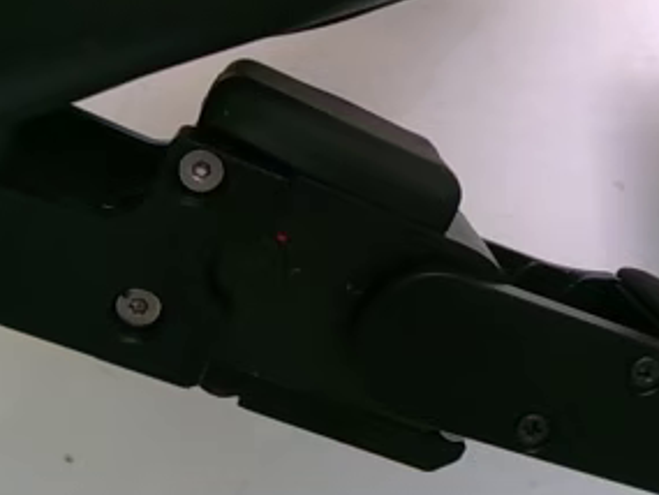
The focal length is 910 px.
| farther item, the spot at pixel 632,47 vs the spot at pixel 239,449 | spot at pixel 632,47 |
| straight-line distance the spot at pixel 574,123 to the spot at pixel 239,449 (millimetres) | 109 |
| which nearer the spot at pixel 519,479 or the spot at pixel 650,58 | spot at pixel 519,479 |
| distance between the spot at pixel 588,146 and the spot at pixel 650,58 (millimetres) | 35 |
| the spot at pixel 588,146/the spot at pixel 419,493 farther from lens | spot at pixel 588,146 |
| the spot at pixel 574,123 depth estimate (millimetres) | 221 |
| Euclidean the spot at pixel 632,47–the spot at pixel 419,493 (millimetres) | 129 |
